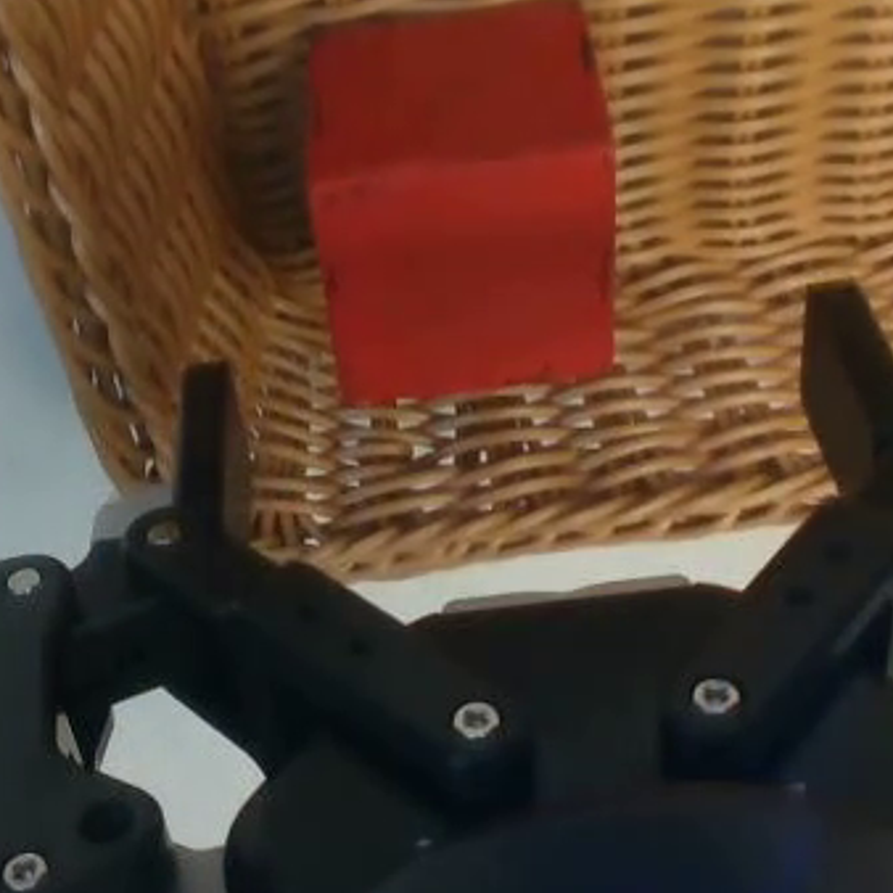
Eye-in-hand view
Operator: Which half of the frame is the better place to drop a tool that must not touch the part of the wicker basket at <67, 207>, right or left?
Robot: right
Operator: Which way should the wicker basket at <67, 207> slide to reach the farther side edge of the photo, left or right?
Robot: right
